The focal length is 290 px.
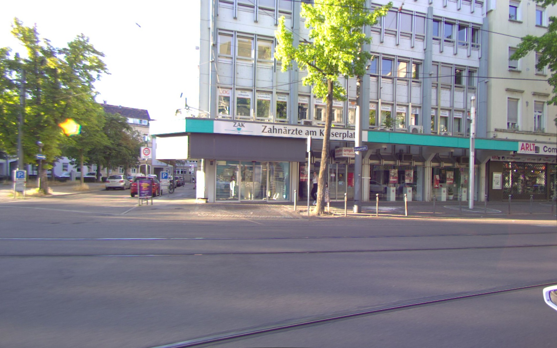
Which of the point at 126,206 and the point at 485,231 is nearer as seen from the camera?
the point at 485,231

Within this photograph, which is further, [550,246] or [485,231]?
[485,231]

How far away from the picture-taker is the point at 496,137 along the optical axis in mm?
17735

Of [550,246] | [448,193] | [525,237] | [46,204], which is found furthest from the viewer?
[448,193]

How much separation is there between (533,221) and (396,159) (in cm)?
852

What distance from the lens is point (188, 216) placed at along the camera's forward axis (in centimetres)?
1019

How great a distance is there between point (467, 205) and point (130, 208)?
17.3m

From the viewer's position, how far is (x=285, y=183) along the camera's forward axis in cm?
1727

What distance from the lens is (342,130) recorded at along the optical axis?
14607 mm

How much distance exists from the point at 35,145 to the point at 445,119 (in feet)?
93.8

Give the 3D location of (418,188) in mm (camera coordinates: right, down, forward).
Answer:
(9402, 796, 19443)

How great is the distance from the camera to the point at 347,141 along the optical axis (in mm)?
16748

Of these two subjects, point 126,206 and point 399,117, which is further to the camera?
point 399,117

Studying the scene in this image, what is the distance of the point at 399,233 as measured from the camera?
7676mm

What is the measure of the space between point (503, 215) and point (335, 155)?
847 cm

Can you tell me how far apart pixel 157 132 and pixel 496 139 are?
19.8 m

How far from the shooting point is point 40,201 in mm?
13143

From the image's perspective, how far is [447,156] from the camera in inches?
793

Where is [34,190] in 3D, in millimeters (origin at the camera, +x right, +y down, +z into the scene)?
(-16558, 958, 19227)

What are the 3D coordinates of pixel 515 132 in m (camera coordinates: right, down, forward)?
(17.36, -3.07, 21.09)

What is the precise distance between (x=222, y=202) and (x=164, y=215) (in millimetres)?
4071

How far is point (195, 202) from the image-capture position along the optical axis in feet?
45.8

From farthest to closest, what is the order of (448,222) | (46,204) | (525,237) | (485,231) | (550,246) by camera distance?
(46,204), (448,222), (485,231), (525,237), (550,246)
